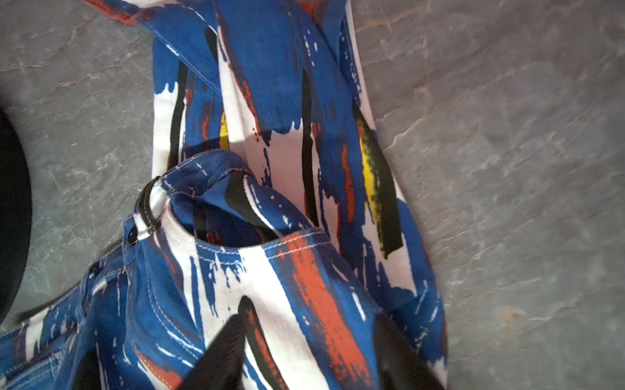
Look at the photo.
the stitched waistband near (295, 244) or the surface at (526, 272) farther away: surface at (526, 272)
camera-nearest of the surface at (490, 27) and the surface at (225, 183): surface at (225, 183)
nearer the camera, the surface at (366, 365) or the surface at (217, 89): surface at (366, 365)
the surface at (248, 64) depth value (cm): 20
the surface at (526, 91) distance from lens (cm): 21
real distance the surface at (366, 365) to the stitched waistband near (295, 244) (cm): 8
